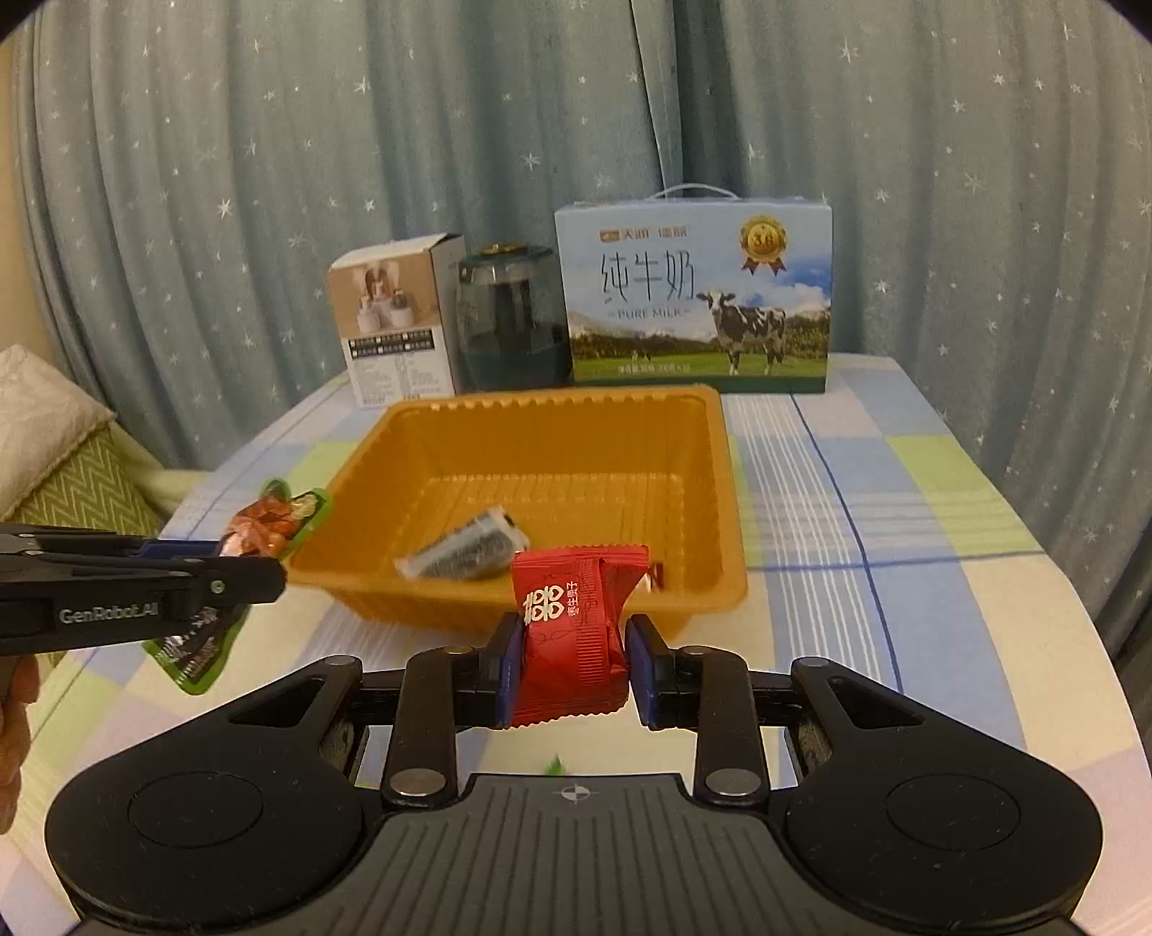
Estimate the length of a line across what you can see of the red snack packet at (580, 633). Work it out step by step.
Physical size ≈ 4.6 cm
Edges: (580, 547), (581, 714)
Size in the image = √((581 − 580)² + (714 − 547)²) = 167 px
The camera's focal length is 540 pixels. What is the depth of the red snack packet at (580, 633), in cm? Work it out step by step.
Distance from the camera = focal length × physical size ÷ size in the image = 540 × 4.6 ÷ 167 = 14.9 cm
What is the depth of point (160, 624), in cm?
12.7
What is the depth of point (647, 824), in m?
0.050
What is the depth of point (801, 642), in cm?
28.2
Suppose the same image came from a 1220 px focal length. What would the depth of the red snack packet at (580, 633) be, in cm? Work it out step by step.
Distance from the camera = focal length × physical size ÷ size in the image = 1220 × 4.6 ÷ 167 = 33.6 cm
